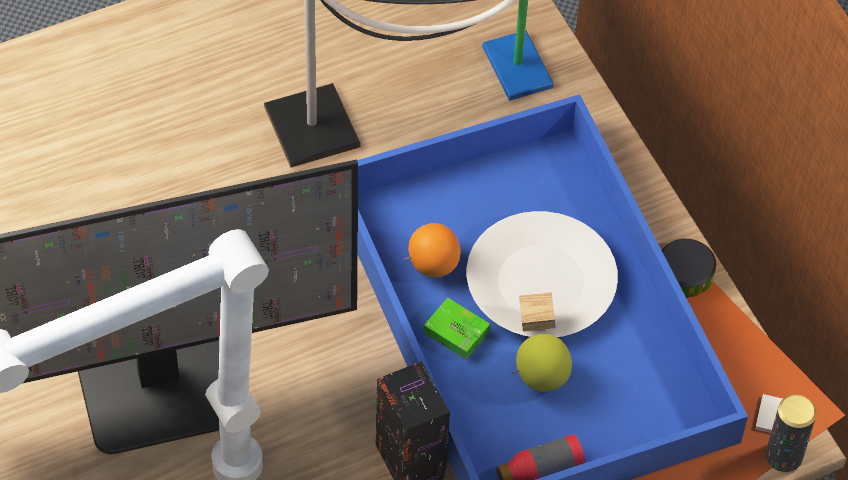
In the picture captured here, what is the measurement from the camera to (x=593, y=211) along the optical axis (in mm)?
3838

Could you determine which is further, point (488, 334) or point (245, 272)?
point (488, 334)

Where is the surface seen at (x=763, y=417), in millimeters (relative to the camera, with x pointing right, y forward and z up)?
(484, 3638, -253)

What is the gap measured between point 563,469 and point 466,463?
14.3cm

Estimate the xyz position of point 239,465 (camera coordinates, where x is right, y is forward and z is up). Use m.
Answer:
(-0.256, 3.541, -0.313)

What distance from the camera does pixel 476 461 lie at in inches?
141.48

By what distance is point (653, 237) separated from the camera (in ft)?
12.23

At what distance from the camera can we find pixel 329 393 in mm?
3654

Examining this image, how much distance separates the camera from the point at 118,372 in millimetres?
3653

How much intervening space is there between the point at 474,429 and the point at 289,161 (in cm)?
53.3

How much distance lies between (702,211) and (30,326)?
145.4 centimetres

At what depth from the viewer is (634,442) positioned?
3617mm

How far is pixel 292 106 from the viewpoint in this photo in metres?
3.92

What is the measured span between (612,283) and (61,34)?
96.7 centimetres

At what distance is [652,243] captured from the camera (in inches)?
146.50

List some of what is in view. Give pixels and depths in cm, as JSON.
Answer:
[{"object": "box", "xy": [412, 425], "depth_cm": 341.5}]

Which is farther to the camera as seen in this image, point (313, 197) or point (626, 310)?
point (626, 310)

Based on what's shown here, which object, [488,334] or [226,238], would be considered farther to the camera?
[488,334]
